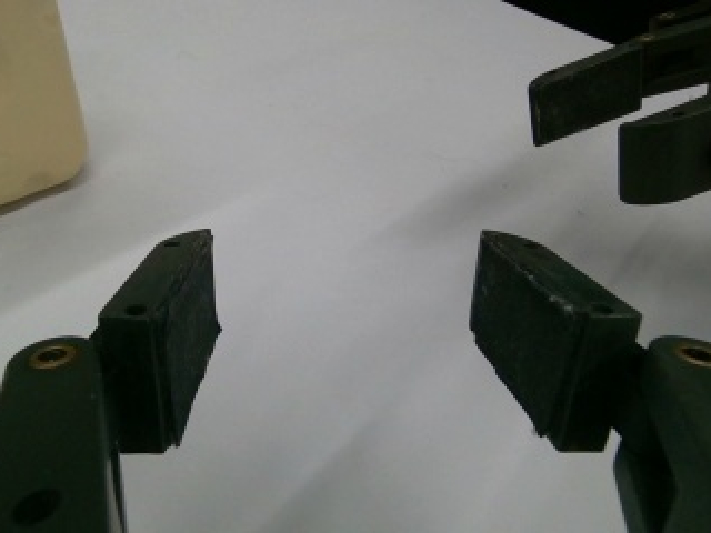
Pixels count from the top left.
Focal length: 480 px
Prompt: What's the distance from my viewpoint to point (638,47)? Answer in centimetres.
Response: 17.5

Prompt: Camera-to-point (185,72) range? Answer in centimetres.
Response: 29.8

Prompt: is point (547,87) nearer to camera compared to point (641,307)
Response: Yep.

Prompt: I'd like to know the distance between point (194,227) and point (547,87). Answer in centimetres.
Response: 14.8

